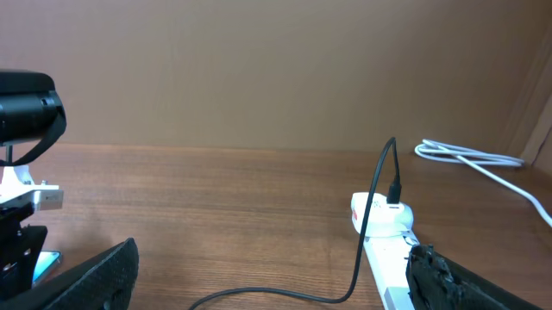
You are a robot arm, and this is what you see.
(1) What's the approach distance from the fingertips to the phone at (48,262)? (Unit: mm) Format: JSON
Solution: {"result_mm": 164}
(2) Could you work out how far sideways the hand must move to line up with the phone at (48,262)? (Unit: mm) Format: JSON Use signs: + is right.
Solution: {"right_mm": -259}
